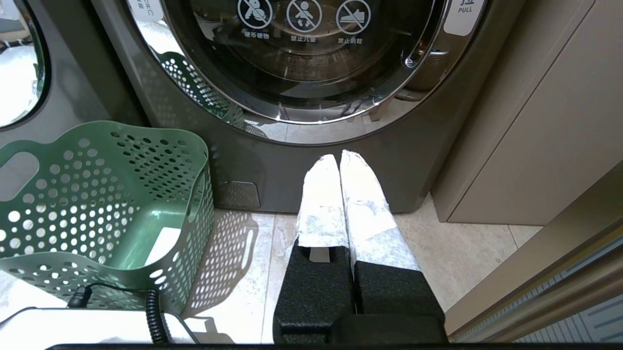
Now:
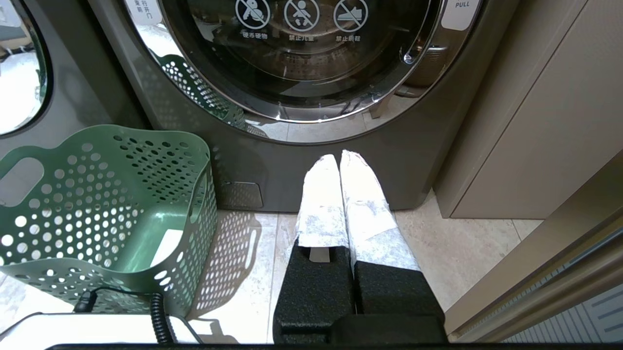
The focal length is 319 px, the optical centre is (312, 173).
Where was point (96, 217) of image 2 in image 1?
[91, 213]
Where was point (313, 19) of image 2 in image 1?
[316, 20]
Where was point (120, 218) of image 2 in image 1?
[116, 214]
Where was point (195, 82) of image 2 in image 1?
[195, 80]
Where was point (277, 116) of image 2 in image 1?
[277, 117]
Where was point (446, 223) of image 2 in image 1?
[443, 227]
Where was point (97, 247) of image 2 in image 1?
[92, 243]
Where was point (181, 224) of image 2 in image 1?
[178, 223]
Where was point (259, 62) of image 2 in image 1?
[260, 62]
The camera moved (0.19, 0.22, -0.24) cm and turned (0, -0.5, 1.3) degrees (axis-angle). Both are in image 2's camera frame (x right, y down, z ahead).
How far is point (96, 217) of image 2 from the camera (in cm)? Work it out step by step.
In image 1: (91, 213)
Lens distortion: small
Without the rotation = (91, 213) rotated by (0, 0.5, -1.3) degrees = (96, 218)
Shift in y = 218 - 217 = 1 px, too small to triangulate
Estimated depth ≈ 71.7 cm
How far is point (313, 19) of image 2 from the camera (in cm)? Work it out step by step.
In image 1: (316, 20)
Lens distortion: small
Without the rotation = (316, 20) rotated by (0, 0.5, -1.3) degrees = (315, 20)
Shift in x = 315 - 313 = 2 px, too small to triangulate
Estimated depth ≈ 47.8 cm
